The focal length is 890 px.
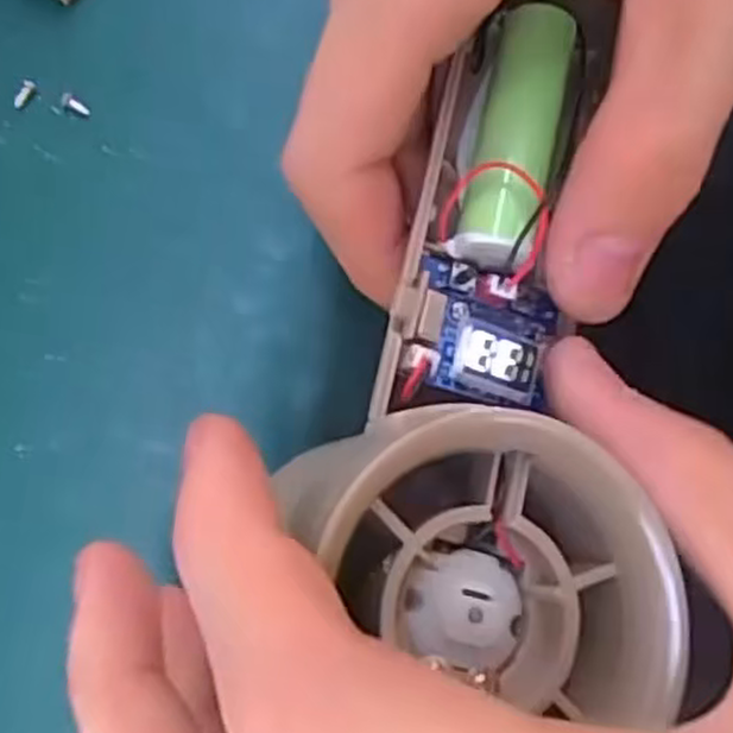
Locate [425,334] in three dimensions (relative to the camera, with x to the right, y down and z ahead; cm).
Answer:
(1.0, -0.6, 15.2)

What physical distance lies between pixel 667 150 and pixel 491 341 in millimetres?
42

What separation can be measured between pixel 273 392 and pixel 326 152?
62 millimetres

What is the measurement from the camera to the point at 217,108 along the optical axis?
0.198 m

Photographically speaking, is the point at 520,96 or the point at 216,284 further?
the point at 216,284

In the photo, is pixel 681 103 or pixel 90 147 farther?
pixel 90 147

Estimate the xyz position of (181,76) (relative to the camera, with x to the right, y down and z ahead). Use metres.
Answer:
(-0.042, -0.066, 0.197)

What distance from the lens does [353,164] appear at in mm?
149

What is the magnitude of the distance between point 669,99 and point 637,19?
0.044ft

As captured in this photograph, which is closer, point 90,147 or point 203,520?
point 203,520

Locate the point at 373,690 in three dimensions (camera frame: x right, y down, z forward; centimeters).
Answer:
(0.1, 3.4, 9.7)

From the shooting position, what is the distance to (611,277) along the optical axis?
6.09 inches

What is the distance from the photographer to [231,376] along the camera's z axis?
190mm

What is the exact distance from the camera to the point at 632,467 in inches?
5.39

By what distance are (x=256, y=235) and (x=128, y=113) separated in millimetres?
40

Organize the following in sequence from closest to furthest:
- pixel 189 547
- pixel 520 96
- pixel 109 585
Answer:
pixel 189 547, pixel 109 585, pixel 520 96

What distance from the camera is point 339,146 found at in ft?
0.485

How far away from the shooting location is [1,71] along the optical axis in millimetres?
193

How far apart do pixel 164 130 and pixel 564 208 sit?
9.5cm

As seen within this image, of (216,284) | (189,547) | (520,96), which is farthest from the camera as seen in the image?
(216,284)

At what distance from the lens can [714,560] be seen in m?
0.131

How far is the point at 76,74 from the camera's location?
0.638 ft

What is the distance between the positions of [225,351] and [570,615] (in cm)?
9.0
